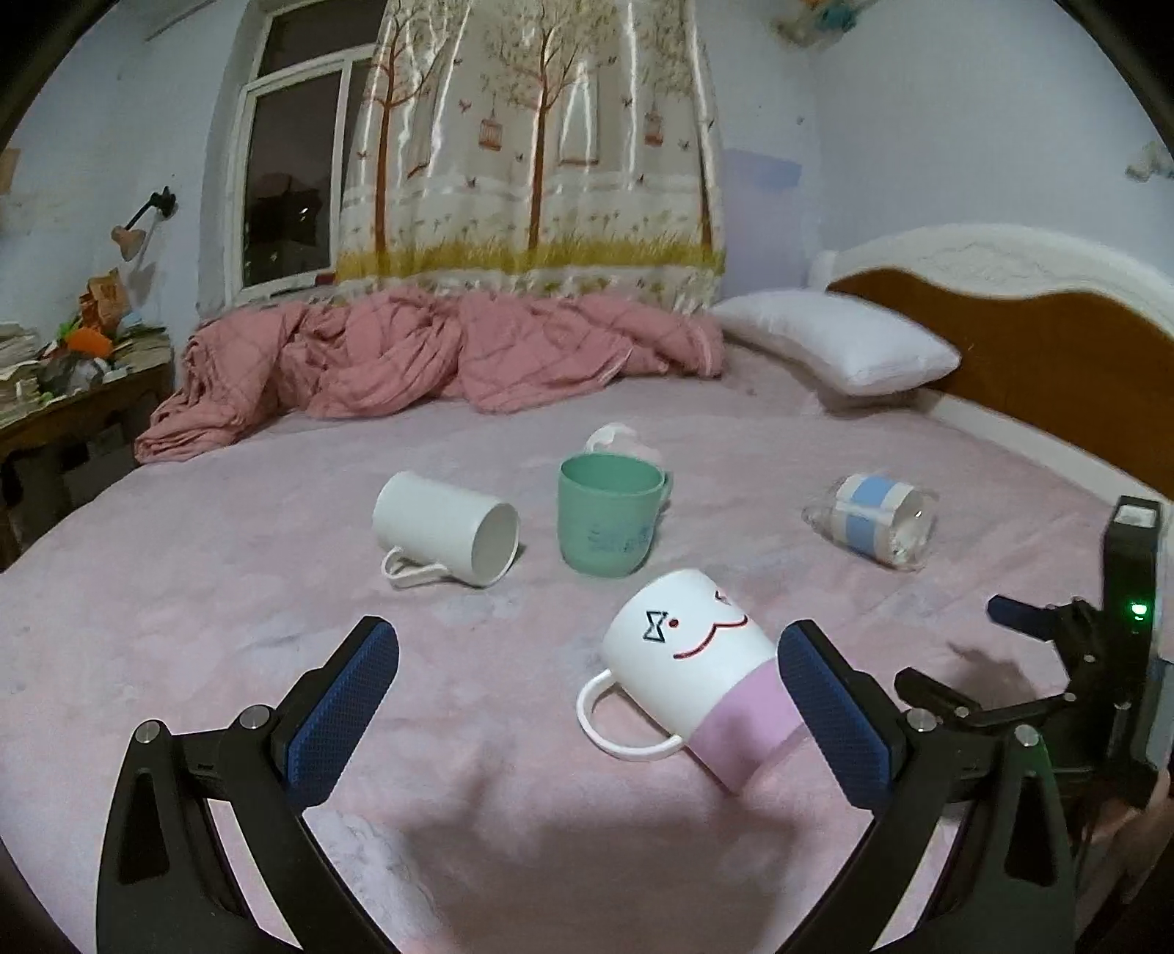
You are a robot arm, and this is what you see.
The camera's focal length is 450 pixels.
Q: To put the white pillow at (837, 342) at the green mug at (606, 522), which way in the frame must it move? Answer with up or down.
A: Down.
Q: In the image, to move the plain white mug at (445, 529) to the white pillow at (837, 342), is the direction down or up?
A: Up.
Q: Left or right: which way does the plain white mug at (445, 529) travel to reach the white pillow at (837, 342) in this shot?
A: Right.
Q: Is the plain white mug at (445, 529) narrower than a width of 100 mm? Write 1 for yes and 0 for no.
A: 1
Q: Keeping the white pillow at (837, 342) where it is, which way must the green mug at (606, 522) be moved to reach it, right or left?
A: Right.
